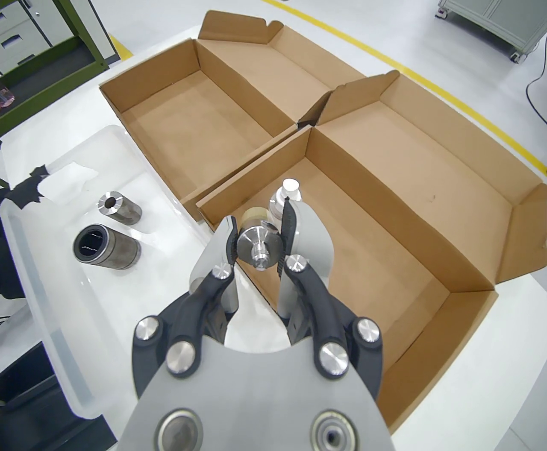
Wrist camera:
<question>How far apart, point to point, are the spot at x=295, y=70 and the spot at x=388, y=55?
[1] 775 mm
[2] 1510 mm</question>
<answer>2</answer>
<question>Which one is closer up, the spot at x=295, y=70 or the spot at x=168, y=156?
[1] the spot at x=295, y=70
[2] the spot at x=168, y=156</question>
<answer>2</answer>
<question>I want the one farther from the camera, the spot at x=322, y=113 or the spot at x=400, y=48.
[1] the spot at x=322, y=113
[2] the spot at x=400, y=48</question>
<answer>2</answer>
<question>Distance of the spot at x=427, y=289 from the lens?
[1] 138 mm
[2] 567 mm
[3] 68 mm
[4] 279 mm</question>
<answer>4</answer>
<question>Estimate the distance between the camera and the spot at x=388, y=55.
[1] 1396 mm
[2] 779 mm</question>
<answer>1</answer>
